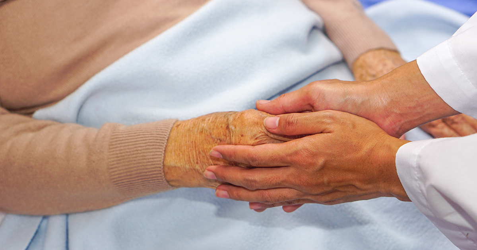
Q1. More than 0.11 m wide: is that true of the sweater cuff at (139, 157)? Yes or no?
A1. no

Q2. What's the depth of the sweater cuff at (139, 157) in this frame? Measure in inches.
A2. 12.7 in

